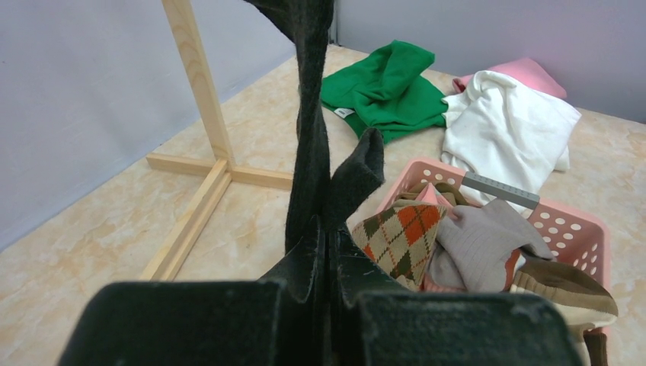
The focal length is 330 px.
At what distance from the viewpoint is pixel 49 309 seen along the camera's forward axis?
36.4 cm

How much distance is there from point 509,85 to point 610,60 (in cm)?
24.8

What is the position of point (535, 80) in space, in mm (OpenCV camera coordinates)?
(388, -192, 611)

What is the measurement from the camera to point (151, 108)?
544 mm

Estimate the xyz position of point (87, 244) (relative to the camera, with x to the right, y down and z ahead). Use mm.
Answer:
(-312, 79, 422)

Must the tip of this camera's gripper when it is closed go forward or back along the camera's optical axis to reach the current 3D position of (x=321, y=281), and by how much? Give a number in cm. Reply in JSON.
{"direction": "back", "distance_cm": 7.0}

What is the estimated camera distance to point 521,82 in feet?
1.934

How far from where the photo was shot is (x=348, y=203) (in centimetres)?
12.6

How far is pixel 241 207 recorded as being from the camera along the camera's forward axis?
46.0 centimetres

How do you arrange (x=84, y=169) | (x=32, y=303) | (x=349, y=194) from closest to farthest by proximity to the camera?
(x=349, y=194) → (x=32, y=303) → (x=84, y=169)

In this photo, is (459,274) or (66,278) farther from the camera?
(66,278)

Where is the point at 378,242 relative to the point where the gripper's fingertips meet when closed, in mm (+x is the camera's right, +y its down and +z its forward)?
(44, 33, 144)

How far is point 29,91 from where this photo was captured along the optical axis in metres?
0.402

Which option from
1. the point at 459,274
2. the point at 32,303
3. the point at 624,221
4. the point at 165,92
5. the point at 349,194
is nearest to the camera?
the point at 349,194

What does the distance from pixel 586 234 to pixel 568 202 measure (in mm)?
138

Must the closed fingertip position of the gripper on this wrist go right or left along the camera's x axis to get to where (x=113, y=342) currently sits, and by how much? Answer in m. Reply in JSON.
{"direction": "left", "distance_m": 0.020}

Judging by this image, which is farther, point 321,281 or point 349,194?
point 349,194

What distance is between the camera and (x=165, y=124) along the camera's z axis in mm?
574

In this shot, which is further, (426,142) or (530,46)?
(530,46)

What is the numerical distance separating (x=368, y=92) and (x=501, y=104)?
0.702 ft

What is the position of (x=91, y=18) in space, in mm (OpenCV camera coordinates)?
(-312, -216, 428)

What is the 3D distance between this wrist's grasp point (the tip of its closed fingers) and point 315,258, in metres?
0.053

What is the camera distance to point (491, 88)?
21.41 inches

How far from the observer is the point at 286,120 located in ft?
1.978

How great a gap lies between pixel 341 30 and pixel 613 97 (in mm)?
620

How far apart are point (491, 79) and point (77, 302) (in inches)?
26.16
